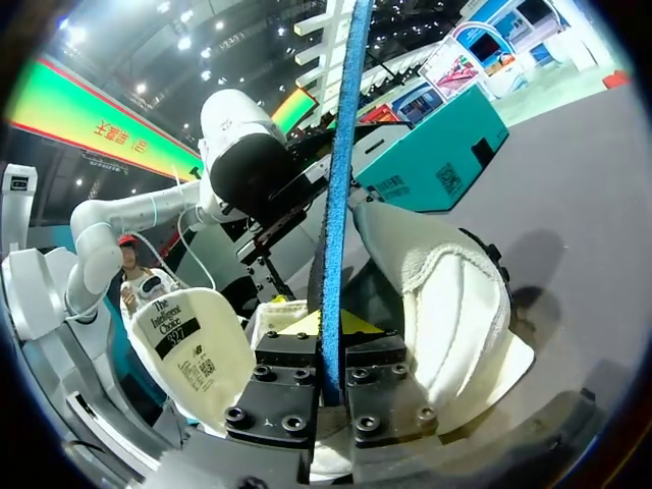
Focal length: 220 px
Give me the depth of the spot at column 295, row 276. 844 millimetres
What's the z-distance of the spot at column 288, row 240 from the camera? 2568 millimetres
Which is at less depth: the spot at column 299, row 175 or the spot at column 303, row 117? The spot at column 299, row 175
